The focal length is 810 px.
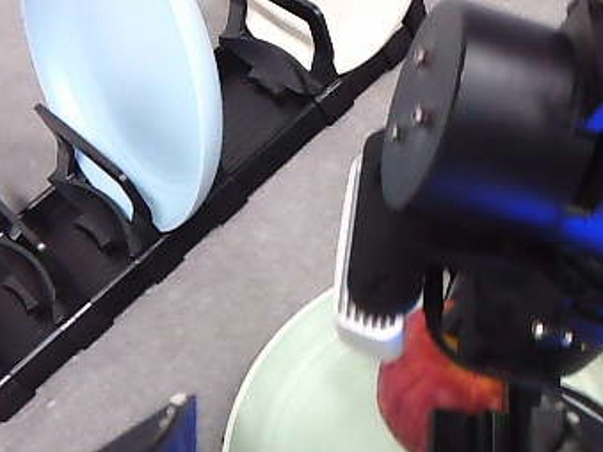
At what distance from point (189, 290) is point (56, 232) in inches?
4.27

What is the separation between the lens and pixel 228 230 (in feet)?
1.713

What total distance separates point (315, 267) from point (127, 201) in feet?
0.423

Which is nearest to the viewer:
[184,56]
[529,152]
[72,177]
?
[529,152]

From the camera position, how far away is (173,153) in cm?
49.0

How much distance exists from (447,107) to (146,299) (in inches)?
14.06

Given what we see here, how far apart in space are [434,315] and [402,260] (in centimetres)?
3.2

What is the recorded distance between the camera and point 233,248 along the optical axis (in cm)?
51.2

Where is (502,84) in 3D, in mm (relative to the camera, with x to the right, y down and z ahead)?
(45, -32, 181)

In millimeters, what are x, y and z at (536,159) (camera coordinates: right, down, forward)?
(55, -16, 185)

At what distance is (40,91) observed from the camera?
0.665 metres

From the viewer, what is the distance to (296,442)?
0.417 meters

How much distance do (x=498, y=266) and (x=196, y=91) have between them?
249 millimetres

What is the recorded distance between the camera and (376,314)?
235 mm

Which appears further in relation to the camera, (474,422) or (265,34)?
(265,34)

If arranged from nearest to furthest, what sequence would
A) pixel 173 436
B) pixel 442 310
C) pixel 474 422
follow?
pixel 173 436 → pixel 442 310 → pixel 474 422

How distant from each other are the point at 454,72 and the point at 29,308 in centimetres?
39.3

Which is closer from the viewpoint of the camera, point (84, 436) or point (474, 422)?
point (474, 422)

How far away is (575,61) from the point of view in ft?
0.610

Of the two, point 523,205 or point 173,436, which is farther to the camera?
point 523,205

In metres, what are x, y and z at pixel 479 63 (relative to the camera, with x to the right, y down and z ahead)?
(0.040, -0.037, 0.181)

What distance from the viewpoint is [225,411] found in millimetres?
447

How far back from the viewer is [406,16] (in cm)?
53.9
